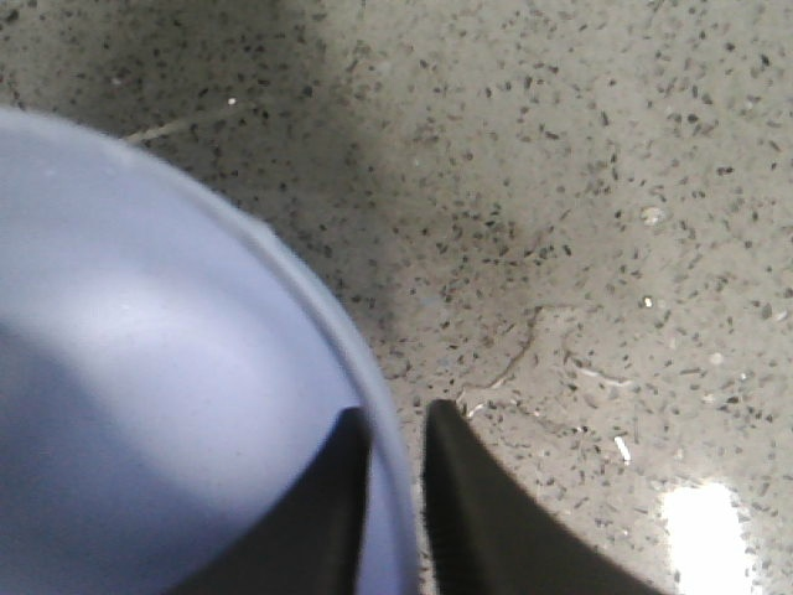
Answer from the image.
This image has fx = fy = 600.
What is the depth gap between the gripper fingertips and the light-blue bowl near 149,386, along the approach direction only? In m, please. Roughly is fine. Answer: 0.05 meters
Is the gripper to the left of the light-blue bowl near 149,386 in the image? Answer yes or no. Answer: no
